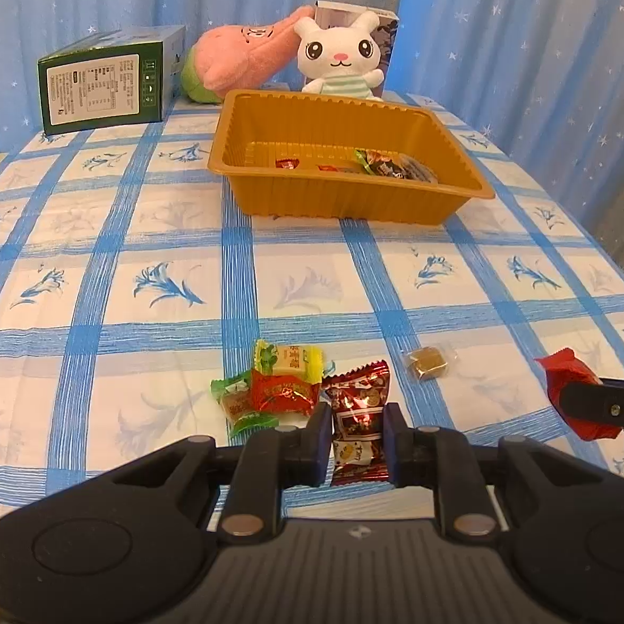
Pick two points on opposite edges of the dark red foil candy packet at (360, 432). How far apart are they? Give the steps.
Actual size ~ 4.6 cm
Edge pixels: (354, 369), (366, 480)
Size in the image = sqrt((366 - 354)**2 + (480 - 369)**2) = 112 px
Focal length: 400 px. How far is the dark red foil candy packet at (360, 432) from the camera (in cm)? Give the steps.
Distance from the camera = focal length * actual size / size in the image = 400 * 4.6 / 112 = 16.4 cm
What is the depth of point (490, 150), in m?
0.62
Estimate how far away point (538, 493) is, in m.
0.07
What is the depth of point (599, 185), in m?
0.98
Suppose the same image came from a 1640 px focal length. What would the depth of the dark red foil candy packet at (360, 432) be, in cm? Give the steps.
Distance from the camera = focal length * actual size / size in the image = 1640 * 4.6 / 112 = 67.4 cm
